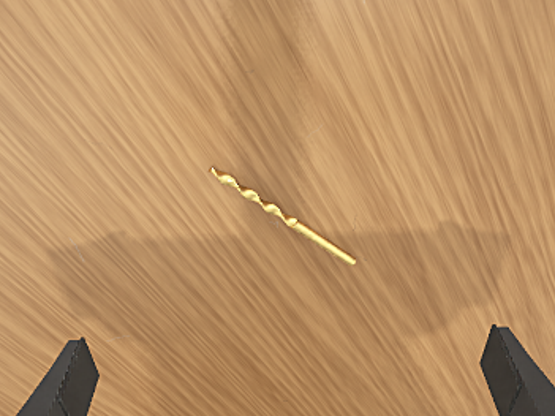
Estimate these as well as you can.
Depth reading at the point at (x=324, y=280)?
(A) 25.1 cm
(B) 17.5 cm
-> B
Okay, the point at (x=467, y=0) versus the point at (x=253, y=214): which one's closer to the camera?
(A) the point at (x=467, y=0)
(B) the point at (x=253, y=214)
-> A
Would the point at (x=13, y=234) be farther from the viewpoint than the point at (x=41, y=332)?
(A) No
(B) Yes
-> A
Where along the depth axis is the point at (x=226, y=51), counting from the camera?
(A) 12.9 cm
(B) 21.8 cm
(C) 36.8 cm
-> A
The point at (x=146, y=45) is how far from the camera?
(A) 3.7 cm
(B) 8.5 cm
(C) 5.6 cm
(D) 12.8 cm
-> D
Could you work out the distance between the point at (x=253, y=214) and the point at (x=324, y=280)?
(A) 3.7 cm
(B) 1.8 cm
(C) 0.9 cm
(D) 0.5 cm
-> A
